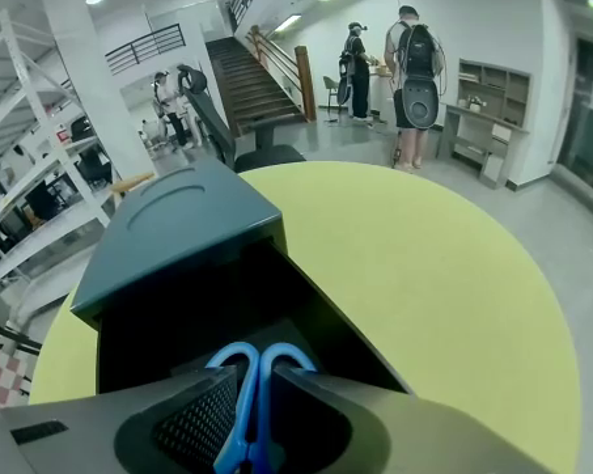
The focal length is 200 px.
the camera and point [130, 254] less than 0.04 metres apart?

no

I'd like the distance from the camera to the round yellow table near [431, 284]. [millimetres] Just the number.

152

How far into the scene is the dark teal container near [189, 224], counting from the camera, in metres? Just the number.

0.123

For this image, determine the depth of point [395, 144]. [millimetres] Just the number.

2062

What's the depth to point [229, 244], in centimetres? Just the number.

11.1

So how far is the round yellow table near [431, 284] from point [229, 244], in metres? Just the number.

0.162

